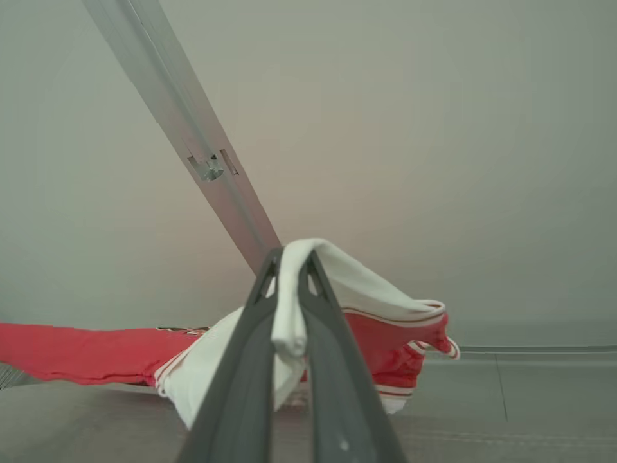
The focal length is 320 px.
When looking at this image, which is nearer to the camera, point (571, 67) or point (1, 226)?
point (571, 67)

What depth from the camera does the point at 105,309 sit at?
2.159ft

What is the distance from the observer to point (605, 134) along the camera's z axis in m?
0.288

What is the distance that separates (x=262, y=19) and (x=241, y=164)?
152 millimetres

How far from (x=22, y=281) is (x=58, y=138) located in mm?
485

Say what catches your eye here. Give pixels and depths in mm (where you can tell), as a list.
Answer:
- garment [60, 354]
- rail [202, 160]: 379 mm

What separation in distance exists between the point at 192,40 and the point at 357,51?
0.519 ft

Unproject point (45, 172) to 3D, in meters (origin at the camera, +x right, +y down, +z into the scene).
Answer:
(-0.396, -0.089, 0.431)

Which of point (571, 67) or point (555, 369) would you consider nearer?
point (571, 67)

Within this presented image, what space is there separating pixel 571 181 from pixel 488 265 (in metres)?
0.125

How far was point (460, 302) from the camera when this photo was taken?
0.449 metres

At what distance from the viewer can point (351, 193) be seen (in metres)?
0.371

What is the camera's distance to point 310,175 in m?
0.366

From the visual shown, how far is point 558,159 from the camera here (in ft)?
1.013

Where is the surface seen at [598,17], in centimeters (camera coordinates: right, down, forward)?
(21.4, -15.9, 23.8)

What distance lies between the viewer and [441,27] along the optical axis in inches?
10.21

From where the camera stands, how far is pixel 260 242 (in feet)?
1.475

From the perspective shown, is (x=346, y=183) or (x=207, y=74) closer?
(x=207, y=74)
